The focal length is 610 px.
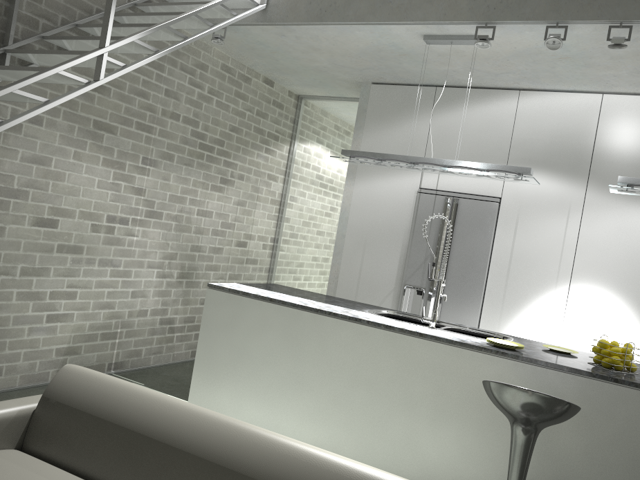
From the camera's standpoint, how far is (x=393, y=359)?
145 inches

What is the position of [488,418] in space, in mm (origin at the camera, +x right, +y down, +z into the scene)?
(945, 1001, 3409)

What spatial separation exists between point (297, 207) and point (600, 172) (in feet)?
10.8

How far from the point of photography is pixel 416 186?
5.70 metres

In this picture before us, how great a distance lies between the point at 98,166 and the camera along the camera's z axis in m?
4.76

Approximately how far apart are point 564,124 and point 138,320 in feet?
13.2

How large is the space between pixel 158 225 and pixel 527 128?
3319mm

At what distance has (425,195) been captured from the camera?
5609mm

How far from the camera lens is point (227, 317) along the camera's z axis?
4.27 meters

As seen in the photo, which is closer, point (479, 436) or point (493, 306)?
point (479, 436)

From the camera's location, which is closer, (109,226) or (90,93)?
(90,93)

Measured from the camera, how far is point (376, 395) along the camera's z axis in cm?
372

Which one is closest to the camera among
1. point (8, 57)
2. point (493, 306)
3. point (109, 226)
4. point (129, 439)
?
point (129, 439)

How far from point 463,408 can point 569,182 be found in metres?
2.50

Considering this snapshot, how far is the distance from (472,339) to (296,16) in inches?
107

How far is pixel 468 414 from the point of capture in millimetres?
3463

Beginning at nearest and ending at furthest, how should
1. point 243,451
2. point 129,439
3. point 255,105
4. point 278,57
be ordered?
1. point 243,451
2. point 129,439
3. point 278,57
4. point 255,105

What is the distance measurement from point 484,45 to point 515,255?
197 centimetres

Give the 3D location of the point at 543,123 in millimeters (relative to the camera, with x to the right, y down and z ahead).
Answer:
(1910, -996, 5209)

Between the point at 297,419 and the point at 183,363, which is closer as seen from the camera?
the point at 297,419

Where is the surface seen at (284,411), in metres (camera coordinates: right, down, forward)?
(-0.24, 1.13, 4.01)

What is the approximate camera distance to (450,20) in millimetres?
4092

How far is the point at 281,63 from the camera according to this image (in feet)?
19.4
